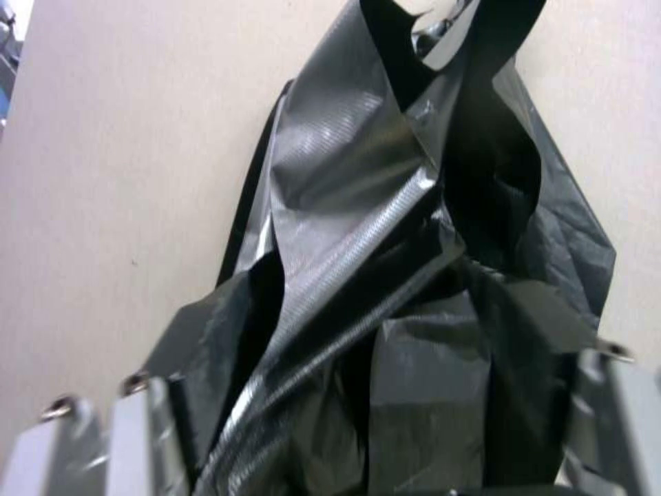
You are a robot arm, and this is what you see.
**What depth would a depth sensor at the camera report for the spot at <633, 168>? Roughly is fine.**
It's about 249 mm away.

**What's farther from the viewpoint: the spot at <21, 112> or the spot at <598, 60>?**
The spot at <21, 112> is more distant.

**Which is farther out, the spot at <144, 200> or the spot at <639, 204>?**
It would be the spot at <144, 200>.

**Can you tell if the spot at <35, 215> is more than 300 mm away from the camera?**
yes

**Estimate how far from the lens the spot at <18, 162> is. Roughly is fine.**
Approximately 455 mm.

